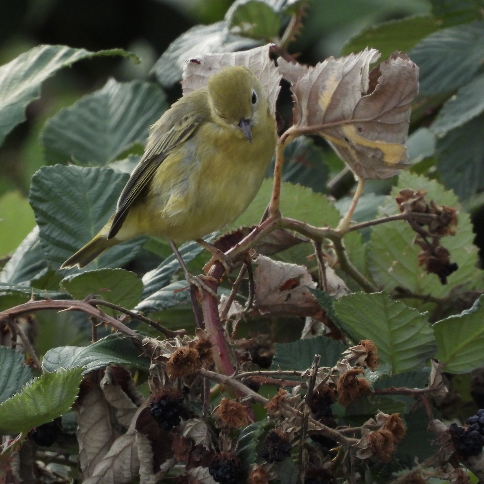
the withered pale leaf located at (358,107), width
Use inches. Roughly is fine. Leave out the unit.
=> 2
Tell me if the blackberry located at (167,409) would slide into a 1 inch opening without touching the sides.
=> Yes.
